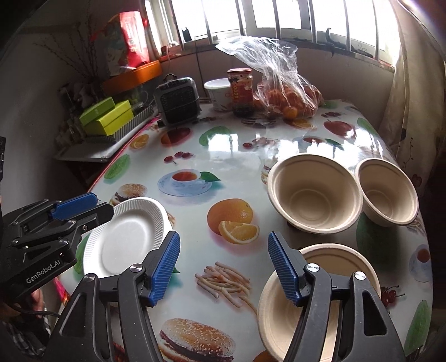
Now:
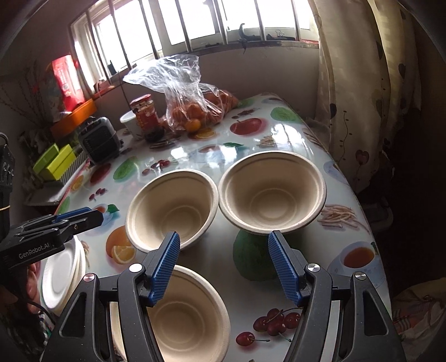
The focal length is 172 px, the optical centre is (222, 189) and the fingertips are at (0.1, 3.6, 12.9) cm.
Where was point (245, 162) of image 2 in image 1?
[366, 163]
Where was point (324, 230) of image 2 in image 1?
[407, 231]
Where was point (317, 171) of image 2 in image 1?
[412, 187]
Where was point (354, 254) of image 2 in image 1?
[421, 253]
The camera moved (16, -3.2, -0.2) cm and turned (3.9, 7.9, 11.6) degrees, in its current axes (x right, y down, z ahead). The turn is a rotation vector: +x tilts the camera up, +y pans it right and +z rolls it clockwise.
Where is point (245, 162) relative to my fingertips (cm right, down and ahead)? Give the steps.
In image 1: (366, 163)
Lens distortion: too large to triangulate
Depth ≈ 24.1 cm
Right of the camera = (x - centre x) · depth / focal length = (245 - 222) · 24.1 / 172 = 3.2 cm
Down from the camera = (y - centre y) · depth / focal length = (162 - 189) · 24.1 / 172 = -3.8 cm
Offset = (right, down, depth) - fingertips = (3.2, -3.8, 24.1) - (0.1, 3.6, 12.9) = (3.1, -7.4, 11.2) cm
Between the fingers? no
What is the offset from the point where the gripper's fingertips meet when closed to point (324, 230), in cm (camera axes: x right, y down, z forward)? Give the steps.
In image 1: (407, 231)
Lens distortion: too large to triangulate
Depth ≈ 18.6 cm
Right of the camera ≈ 12.9 cm
Down from the camera ≈ 5.2 cm
Offset = (right, down, depth) - fingertips = (12.9, 5.2, 18.6) - (0.1, 3.6, 12.9) = (12.8, 1.6, 5.7) cm
Between the fingers? no
